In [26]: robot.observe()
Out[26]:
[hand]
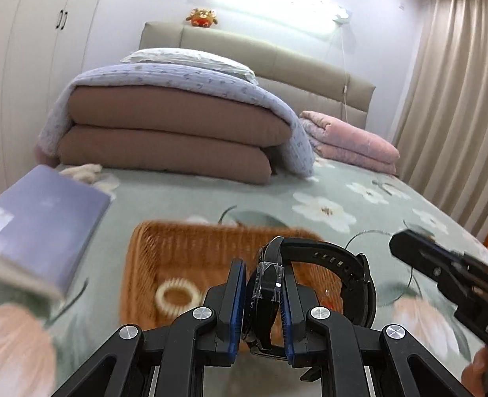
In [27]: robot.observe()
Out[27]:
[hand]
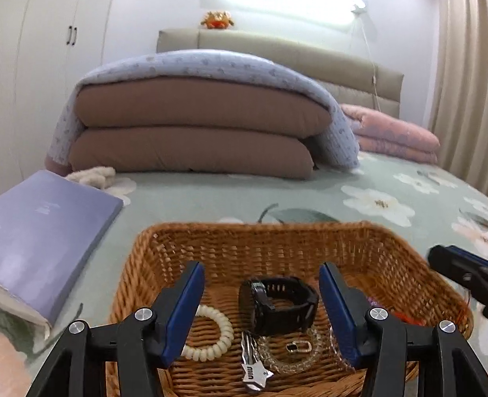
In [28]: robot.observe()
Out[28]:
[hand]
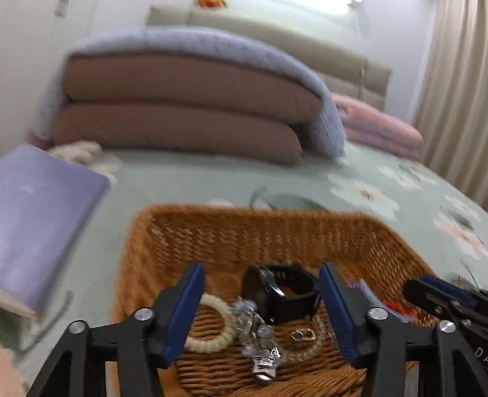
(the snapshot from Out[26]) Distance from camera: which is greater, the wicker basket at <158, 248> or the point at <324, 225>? the point at <324, 225>
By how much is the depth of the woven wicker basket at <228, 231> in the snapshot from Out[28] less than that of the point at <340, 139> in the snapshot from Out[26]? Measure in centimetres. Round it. 102 cm
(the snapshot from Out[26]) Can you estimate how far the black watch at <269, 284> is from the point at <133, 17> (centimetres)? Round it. around 205 cm
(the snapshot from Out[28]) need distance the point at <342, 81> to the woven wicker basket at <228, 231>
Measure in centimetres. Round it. around 176 cm
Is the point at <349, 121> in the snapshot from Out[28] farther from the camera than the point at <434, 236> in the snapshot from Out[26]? yes
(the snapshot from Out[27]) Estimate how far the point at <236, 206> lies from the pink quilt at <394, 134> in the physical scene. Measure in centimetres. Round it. around 110 cm
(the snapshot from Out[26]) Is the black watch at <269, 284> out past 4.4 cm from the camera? yes
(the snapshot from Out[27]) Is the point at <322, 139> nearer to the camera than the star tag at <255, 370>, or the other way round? the star tag at <255, 370>
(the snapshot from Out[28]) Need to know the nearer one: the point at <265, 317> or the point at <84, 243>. the point at <265, 317>
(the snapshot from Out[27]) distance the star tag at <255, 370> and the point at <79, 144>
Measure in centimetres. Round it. around 59 cm
